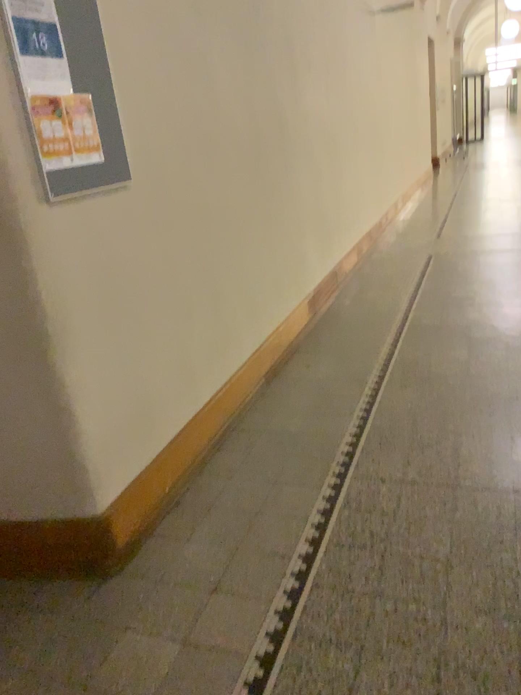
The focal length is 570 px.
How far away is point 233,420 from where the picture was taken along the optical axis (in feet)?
9.73

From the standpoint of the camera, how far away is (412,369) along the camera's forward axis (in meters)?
3.33

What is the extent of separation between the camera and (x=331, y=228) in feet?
16.0

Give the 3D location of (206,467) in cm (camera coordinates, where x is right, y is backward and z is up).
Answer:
(-24, -259, -57)

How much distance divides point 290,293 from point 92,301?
2.10 meters

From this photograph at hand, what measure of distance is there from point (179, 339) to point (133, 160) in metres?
0.74

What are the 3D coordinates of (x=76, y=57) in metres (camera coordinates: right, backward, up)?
(-0.57, -1.79, 0.88)

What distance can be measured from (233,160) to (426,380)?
1571 mm

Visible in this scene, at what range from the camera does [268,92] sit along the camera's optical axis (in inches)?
134

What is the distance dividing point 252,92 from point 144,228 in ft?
4.72

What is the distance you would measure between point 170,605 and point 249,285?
1812mm

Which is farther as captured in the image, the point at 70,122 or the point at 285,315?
the point at 285,315

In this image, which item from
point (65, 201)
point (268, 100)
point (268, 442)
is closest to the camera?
point (65, 201)

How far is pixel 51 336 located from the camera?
1725 millimetres

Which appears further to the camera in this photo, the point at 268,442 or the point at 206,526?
the point at 268,442

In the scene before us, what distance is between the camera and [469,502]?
2.13 m

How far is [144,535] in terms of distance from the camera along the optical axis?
2150 mm

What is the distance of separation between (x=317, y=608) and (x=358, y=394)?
1510mm

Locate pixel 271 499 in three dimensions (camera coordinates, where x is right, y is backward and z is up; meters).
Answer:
(0.05, -2.30, -0.64)

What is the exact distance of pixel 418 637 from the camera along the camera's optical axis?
1598 millimetres

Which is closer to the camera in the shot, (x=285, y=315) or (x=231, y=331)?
(x=231, y=331)

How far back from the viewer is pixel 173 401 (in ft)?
7.88

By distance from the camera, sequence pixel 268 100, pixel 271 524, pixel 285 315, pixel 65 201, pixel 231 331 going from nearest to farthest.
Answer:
pixel 65 201 → pixel 271 524 → pixel 231 331 → pixel 268 100 → pixel 285 315
